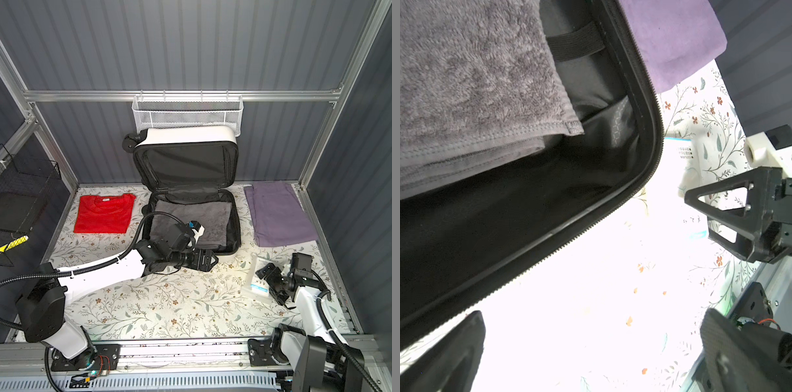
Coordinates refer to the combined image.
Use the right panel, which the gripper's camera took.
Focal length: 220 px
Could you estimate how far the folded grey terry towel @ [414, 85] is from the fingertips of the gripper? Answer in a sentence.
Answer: The folded grey terry towel @ [414, 85] lies roughly 16.3cm from the fingertips.
